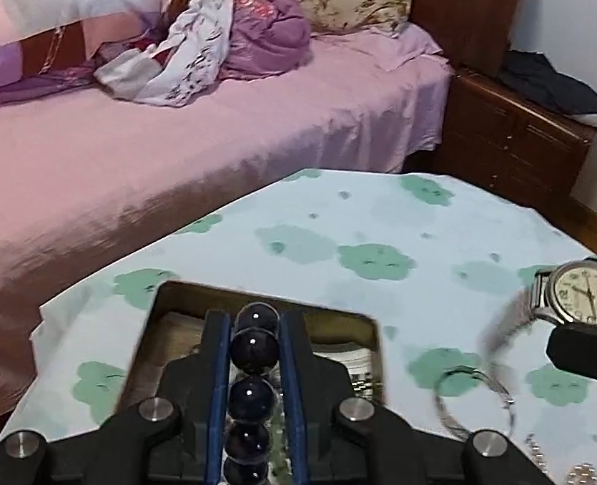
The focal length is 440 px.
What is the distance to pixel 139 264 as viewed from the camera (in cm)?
34.5

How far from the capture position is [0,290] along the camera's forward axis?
0.528 m

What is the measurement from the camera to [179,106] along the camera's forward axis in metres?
0.894

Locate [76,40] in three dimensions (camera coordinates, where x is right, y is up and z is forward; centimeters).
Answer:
(-49.4, 45.2, 82.4)

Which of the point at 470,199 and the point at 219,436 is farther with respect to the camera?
the point at 470,199

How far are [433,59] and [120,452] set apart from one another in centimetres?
155.7

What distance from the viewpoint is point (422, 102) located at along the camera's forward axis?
1.269 metres

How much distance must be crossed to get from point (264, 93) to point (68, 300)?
2.626 feet

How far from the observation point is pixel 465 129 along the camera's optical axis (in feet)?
4.602

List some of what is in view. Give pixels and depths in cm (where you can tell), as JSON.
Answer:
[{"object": "tin", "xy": [168, 298], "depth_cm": 28.5}, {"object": "silver bangle", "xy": [471, 394]}, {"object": "pearls", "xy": [577, 478], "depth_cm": 24.2}]

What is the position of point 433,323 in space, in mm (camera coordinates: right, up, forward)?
(111, -67, 345)

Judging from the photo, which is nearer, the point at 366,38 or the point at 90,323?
the point at 90,323

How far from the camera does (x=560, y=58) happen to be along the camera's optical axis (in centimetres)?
136.4

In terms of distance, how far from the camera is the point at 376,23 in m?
1.335

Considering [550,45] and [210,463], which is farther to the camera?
[550,45]

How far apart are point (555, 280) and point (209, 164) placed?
0.697 meters

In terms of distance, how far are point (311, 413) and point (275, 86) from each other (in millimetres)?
1051

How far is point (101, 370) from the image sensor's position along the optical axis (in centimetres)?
26.1
